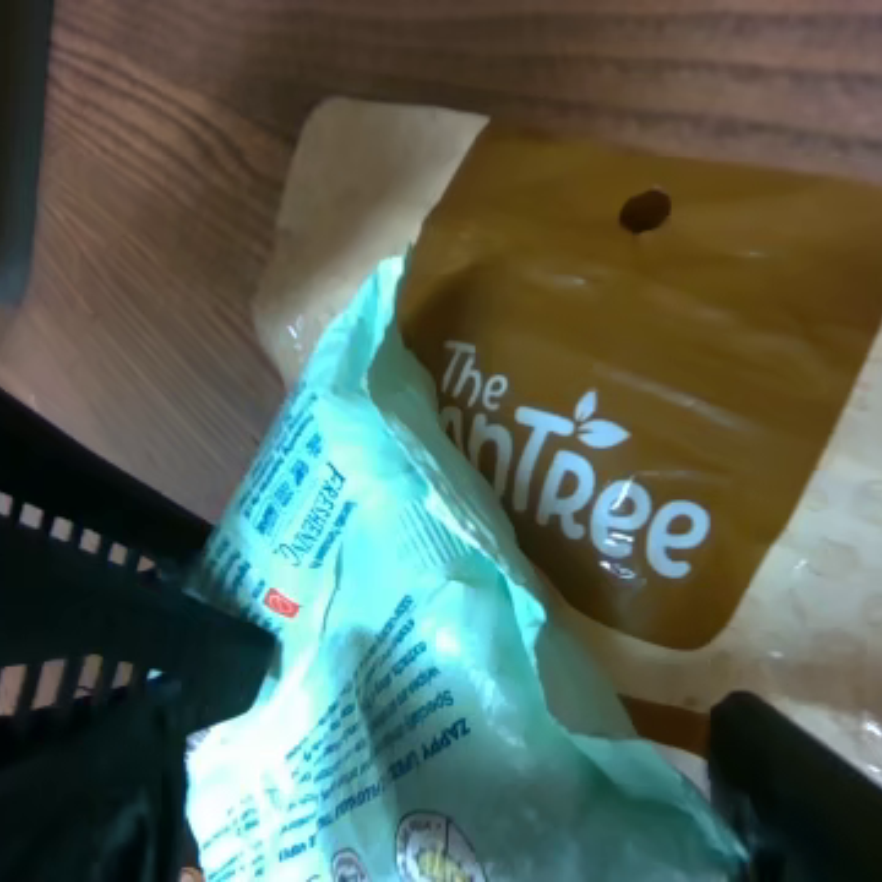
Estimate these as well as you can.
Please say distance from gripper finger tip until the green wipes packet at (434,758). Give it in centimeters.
0.7
